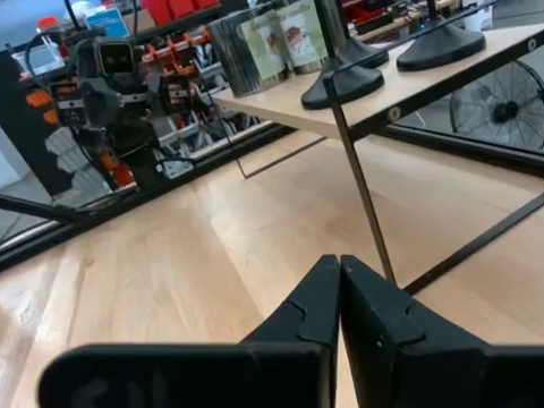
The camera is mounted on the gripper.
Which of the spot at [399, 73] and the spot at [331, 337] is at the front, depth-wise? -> the spot at [331, 337]
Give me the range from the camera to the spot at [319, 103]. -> about 28.5 cm
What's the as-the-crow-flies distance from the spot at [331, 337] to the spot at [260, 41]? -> about 43.2 cm
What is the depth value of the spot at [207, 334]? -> about 33.6 cm
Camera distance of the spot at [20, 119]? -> about 448.6 cm
